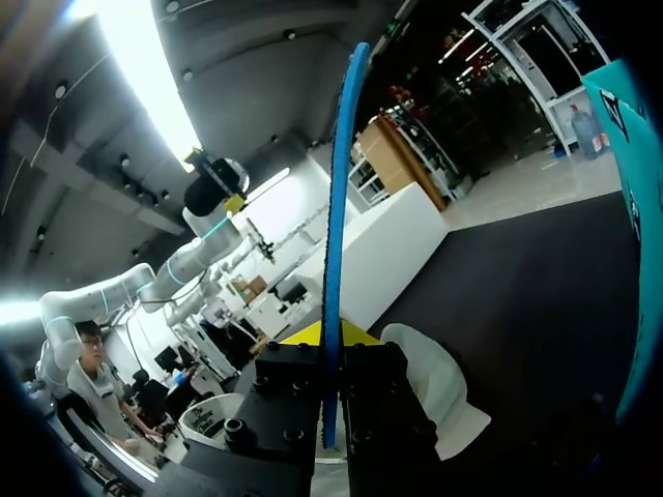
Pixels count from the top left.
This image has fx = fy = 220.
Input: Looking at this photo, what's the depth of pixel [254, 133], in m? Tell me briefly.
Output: The camera sees pixel [254, 133] at a depth of 3.942 metres.
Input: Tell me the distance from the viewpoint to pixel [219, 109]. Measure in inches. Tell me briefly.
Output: From the viewpoint of this photo, pixel [219, 109] is 101.9 inches away.
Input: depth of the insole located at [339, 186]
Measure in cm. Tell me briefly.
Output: The insole located at [339, 186] sits 8.8 centimetres from the camera.
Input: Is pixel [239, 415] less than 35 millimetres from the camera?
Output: No.
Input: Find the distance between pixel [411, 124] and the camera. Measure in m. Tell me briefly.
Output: Relative to the camera, pixel [411, 124] sits at a depth of 2.810 metres.
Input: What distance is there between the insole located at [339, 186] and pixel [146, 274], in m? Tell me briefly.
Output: Measured in 3D, the distance from the insole located at [339, 186] to pixel [146, 274] is 0.798 metres.
